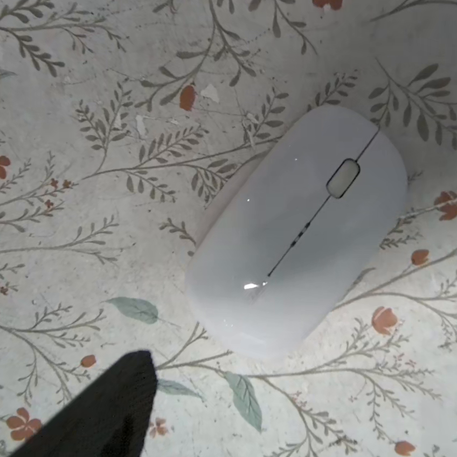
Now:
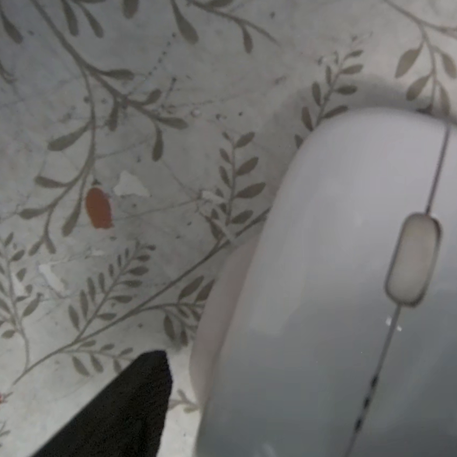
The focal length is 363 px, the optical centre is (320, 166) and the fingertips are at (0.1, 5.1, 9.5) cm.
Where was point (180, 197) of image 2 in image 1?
[235, 111]
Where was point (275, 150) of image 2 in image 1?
[295, 107]
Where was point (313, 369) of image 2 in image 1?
[279, 205]
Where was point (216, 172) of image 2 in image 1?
[260, 106]
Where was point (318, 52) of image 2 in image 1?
[336, 69]
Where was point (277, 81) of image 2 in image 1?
[310, 74]
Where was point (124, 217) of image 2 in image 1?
[199, 109]
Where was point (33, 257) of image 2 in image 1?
[135, 109]
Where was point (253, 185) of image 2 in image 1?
[276, 120]
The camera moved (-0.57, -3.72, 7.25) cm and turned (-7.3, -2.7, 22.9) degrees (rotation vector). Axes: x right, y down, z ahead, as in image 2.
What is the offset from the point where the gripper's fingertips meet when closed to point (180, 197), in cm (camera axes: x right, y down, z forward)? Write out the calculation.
In image 1: (235, 111)
Lens distortion: small, but non-square pixels can throw off triangulation
Depth ≈ 9.7 cm
Right of the camera = (x - centre x) × depth / focal length = (180 - 320) × 9.7 / 363 = -3.7 cm
Down from the camera = (y - centre y) × depth / focal length = (197 - 166) × 9.7 / 363 = 0.8 cm
From the fingertips = (right, down, depth) - fingertips = (-3.7, 0.8, 9.7) - (0.1, 5.1, 9.5) = (-3.8, -4.3, 0.2) cm
Between the fingers? no
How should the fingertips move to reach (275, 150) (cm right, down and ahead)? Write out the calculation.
In image 1: (295, 107)
Lens distortion: small, but non-square pixels can throw off triangulation
Depth ≈ 9.2 cm
Right of the camera = (x - centre x) × depth / focal length = (275 - 320) × 9.2 / 363 = -1.1 cm
Down from the camera = (y - centre y) × depth / focal length = (150 - 166) × 9.2 / 363 = -0.4 cm
From the fingertips = (right, down, depth) - fingertips = (-1.1, -0.4, 9.2) - (0.1, 5.1, 9.5) = (-1.2, -5.5, -0.3) cm
Between the fingers? no
